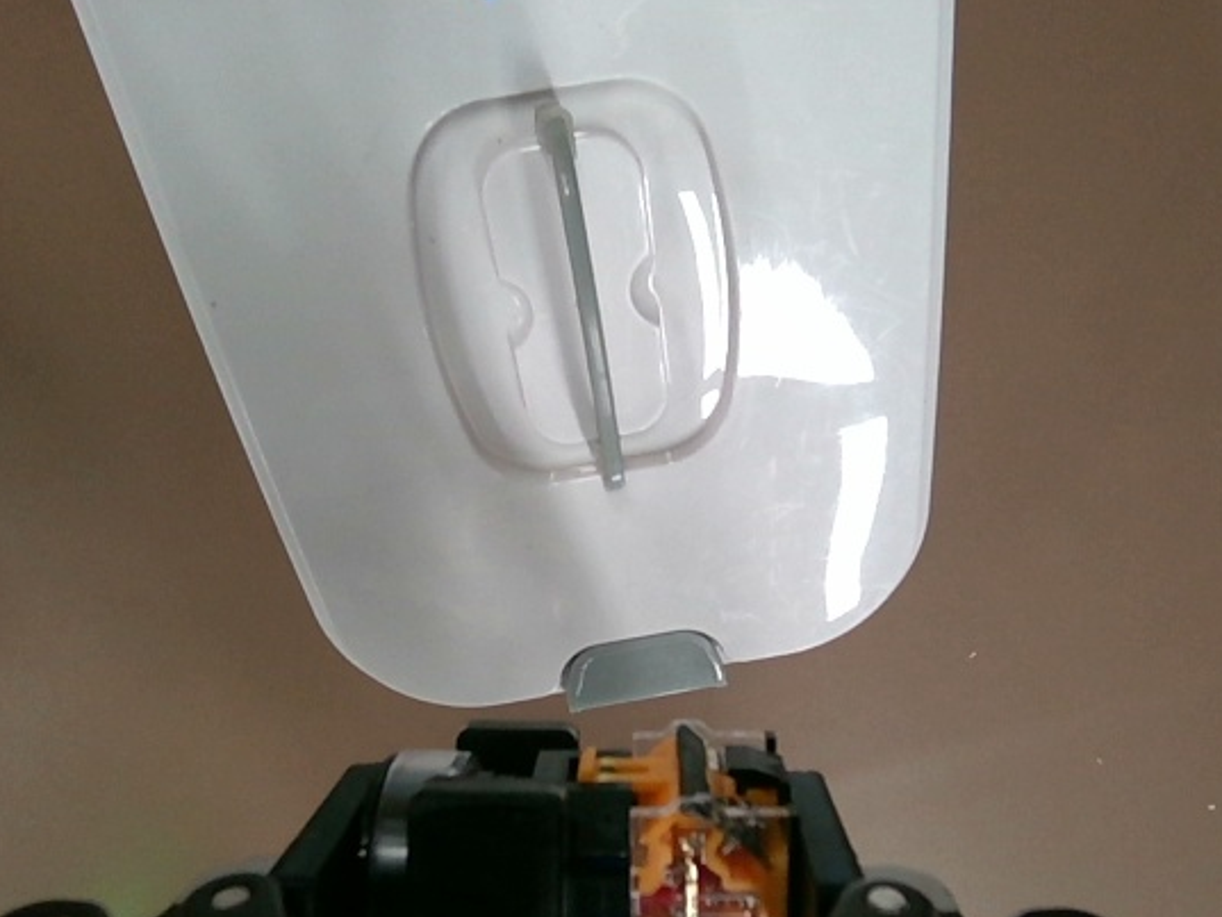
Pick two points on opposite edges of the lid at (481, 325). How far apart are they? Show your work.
True size: about 23.6 cm
Opposite edges: (196, 325), (936, 325)
Apparent size = 936 - 196 = 740 px
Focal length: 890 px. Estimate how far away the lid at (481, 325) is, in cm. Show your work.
Distance = focal length * true size / apparent size = 890 * 23.6 / 740 = 28.4 cm
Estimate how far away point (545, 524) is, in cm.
31.6
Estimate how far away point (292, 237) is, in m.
0.259
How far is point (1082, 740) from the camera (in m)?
0.632
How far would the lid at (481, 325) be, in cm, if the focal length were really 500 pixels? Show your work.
Distance = focal length * true size / apparent size = 500 * 23.6 / 740 = 15.9 cm
